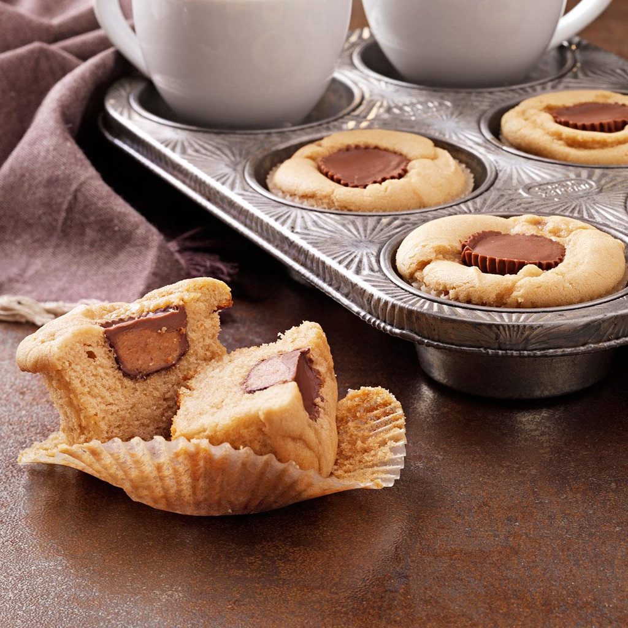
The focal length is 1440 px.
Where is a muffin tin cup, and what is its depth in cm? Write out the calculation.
Location: (289, 149)
Edge pixels: (244, 172), (495, 173)
Size in pixels = √((495 − 244)² + (173 − 172)²) = 251 px
Real size ≈ 8.0 cm
Depth = focal length × real size ÷ size in pixels = 1440 × 8.0 ÷ 251 = 45.9 cm
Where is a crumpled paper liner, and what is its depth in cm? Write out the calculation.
Location: (241, 470)
Edge pixels: (18, 460), (404, 451)
Size in pixels = √((404 − 18)² + (460 − 451)²) = 386 px
Real size ≈ 9.2 cm
Depth = focal length × real size ÷ size in pixels = 1440 × 9.2 ÷ 386 = 34.3 cm
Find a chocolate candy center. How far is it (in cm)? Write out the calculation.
Location: (510, 252)
Edge pixels: (462, 251), (564, 254)
Size in pixels = √((564 − 462)² + (254 − 251)²) = 102 px
Real size ≈ 2.7 cm
Depth = focal length × real size ÷ size in pixels = 1440 × 2.7 ÷ 102 = 38.1 cm
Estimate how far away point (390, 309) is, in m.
0.37
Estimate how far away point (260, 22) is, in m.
0.46
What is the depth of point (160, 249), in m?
0.46
